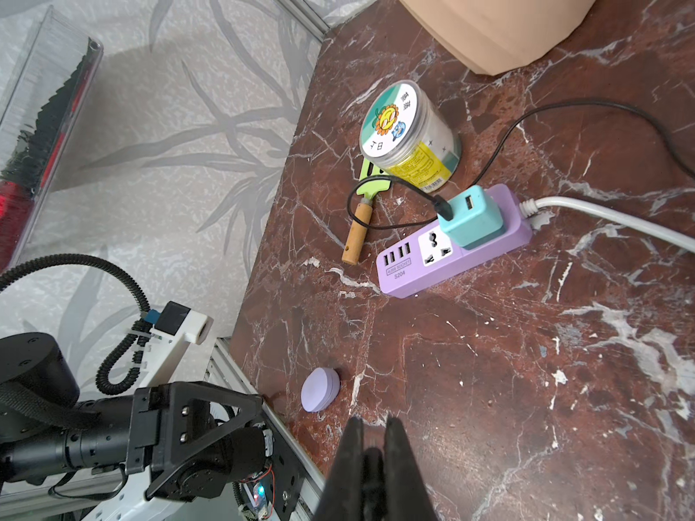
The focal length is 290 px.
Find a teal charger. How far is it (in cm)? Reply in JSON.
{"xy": [474, 225], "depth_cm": 23.4}
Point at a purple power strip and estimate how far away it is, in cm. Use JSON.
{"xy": [422, 259], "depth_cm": 30.5}
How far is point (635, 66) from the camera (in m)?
0.241
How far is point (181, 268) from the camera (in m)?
0.619
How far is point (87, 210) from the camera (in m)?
0.510
